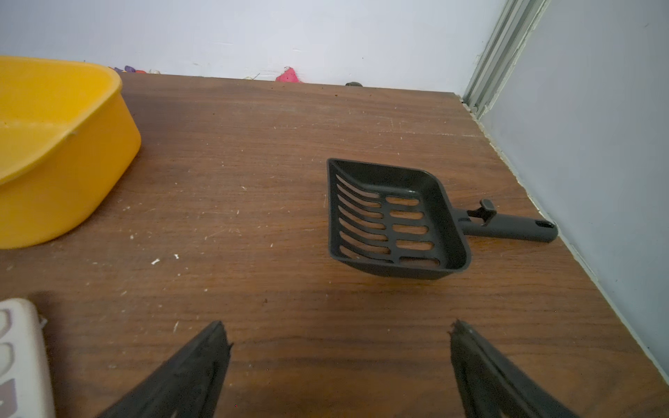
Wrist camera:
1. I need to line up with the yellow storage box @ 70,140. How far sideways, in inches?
7.3 inches to the left
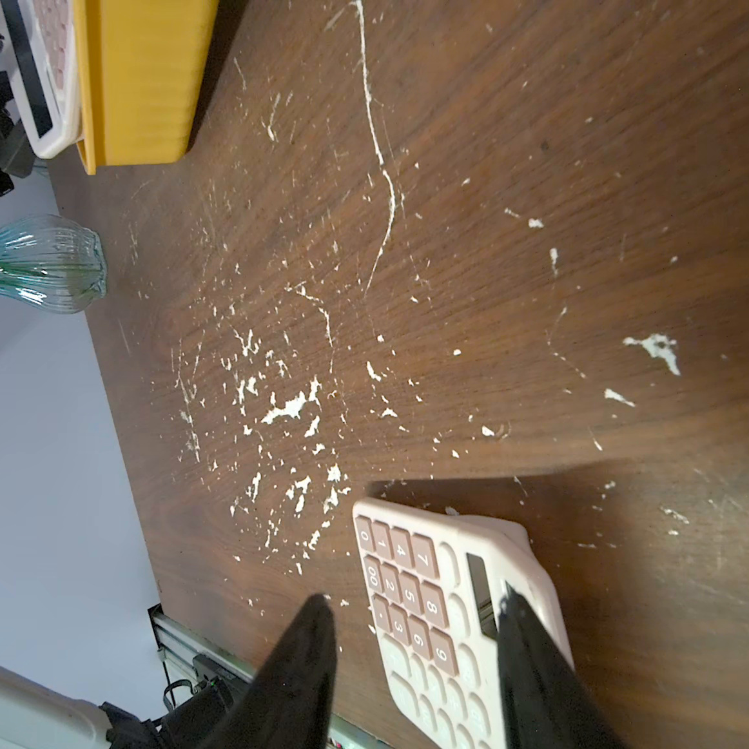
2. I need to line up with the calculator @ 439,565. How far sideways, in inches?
0.5 inches to the right
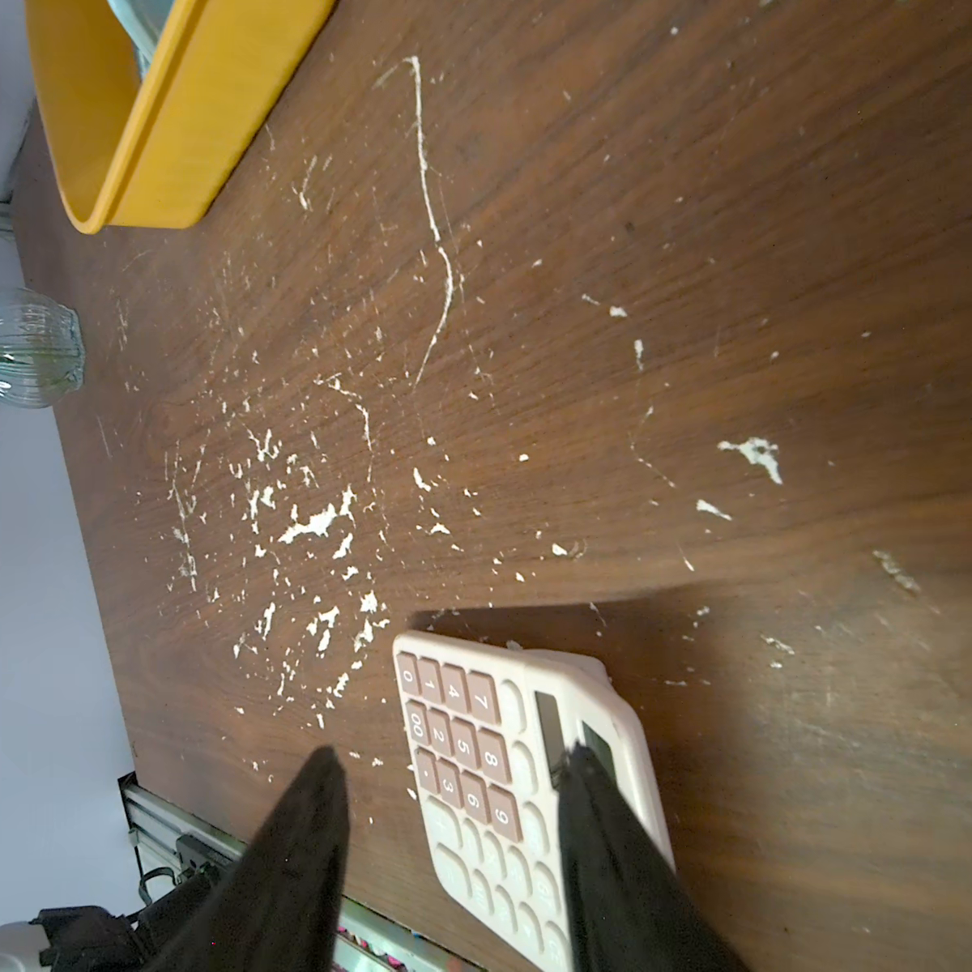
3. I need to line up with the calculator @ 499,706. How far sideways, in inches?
0.8 inches to the right
